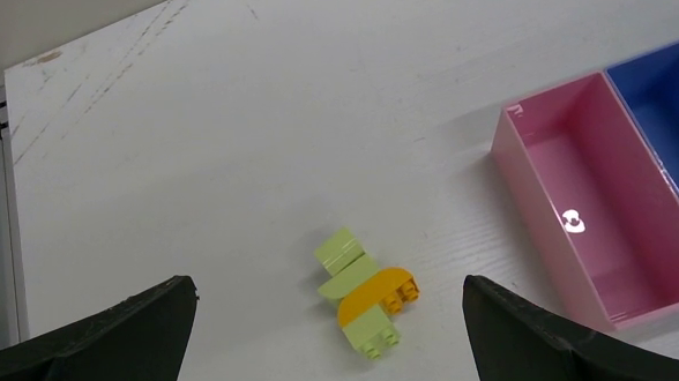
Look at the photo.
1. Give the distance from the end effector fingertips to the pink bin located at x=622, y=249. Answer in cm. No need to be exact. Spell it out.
twenty-nine centimetres
